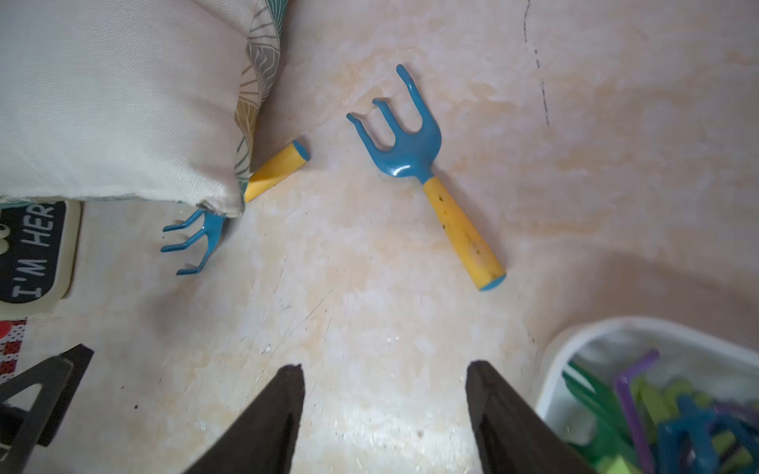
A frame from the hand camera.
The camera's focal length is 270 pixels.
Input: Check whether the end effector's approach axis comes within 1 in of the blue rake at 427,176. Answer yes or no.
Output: no
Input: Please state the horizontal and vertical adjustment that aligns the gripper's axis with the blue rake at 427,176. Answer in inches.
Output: right 1.6 in / up 0.8 in
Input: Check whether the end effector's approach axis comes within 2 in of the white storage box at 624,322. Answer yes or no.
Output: no
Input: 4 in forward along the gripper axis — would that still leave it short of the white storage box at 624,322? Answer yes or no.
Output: no
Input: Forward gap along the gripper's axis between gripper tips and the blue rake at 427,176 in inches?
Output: 7.4 in
